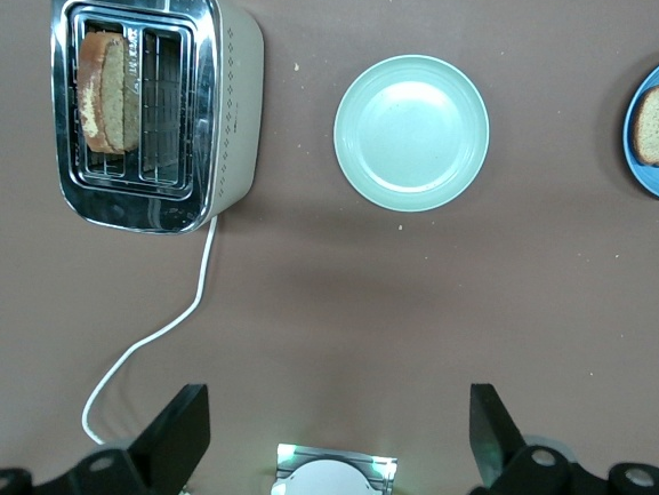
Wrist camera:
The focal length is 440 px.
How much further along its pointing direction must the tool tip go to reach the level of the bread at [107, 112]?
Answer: 9.0 inches
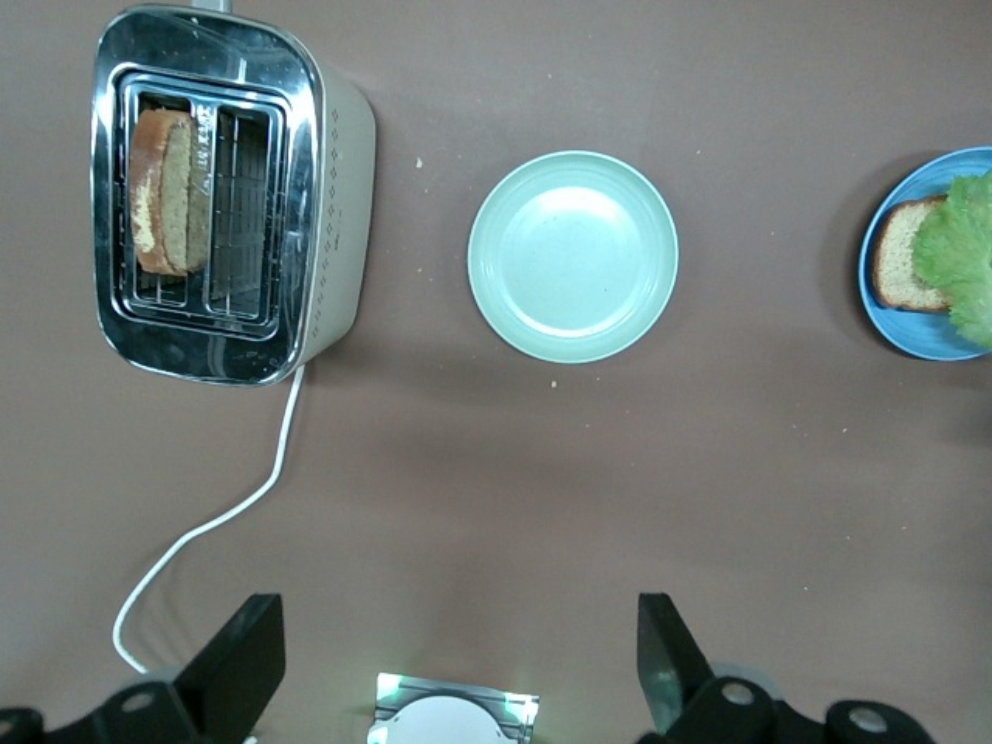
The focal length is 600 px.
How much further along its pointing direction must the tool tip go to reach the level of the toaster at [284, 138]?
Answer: 9.8 inches
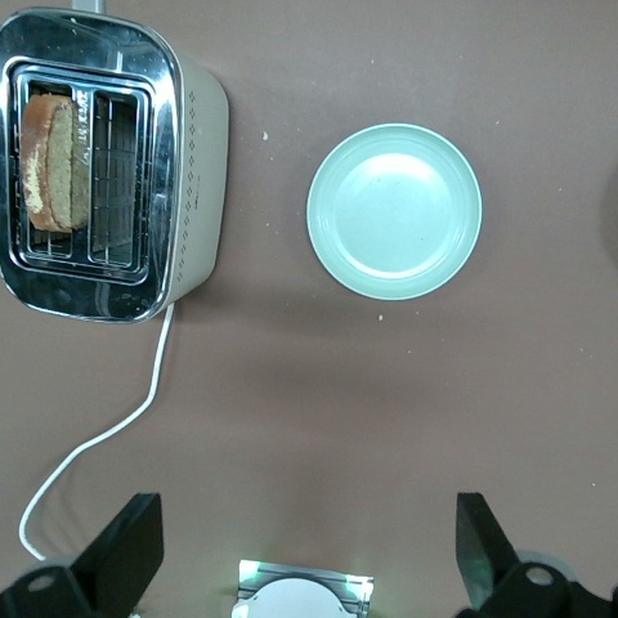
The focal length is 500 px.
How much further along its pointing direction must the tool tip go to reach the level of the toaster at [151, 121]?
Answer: 9.8 inches
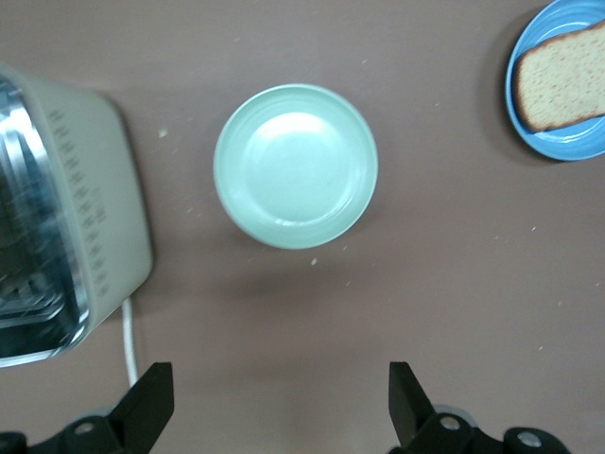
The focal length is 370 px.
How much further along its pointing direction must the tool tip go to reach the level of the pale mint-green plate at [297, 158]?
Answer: 12.3 inches
